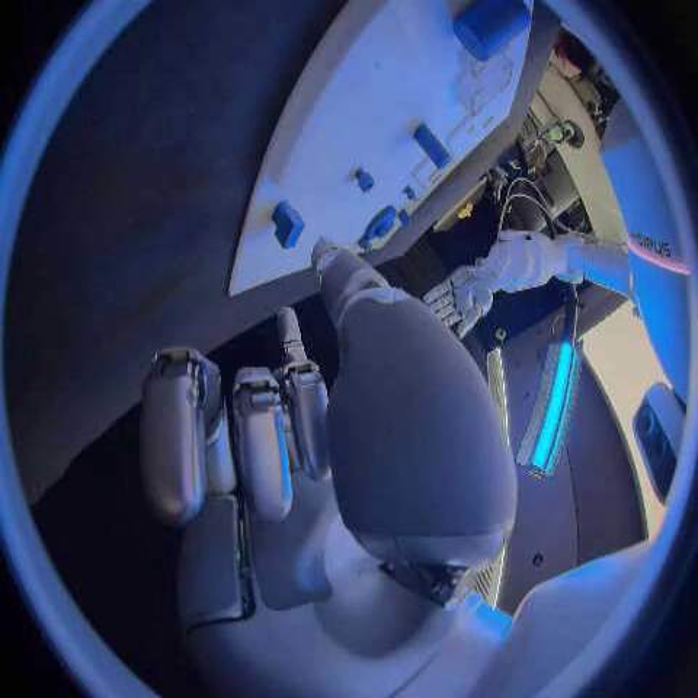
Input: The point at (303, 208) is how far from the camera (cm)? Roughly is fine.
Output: 16 cm
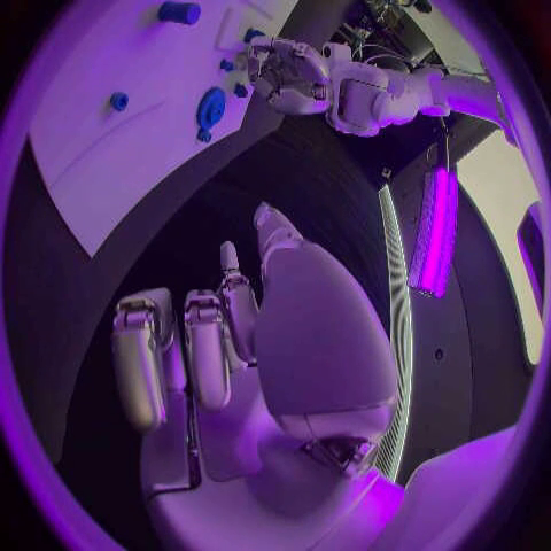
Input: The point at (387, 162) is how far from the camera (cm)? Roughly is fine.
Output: 184 cm
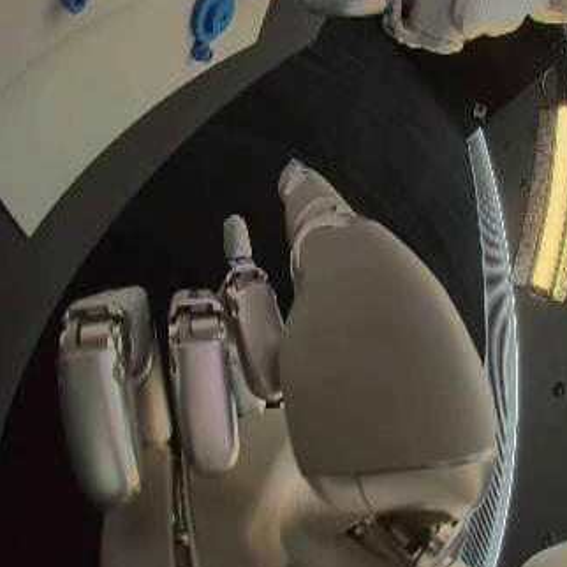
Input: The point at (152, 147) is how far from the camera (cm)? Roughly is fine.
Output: 27 cm
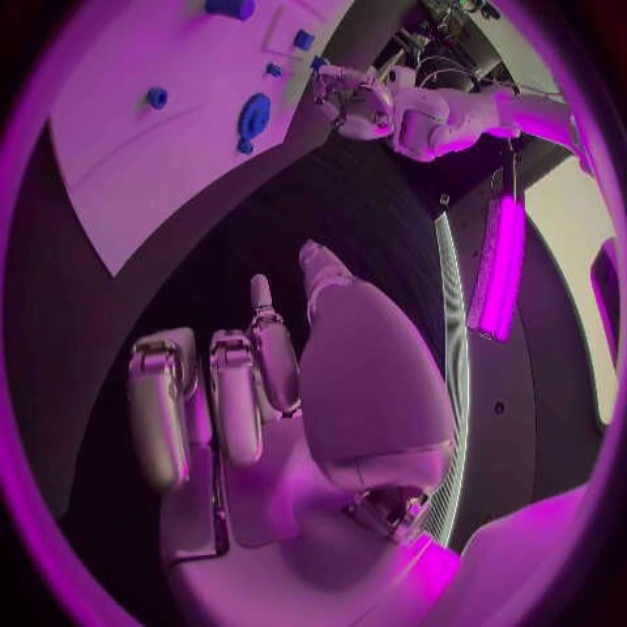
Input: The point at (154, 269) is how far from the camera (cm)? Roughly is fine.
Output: 21 cm
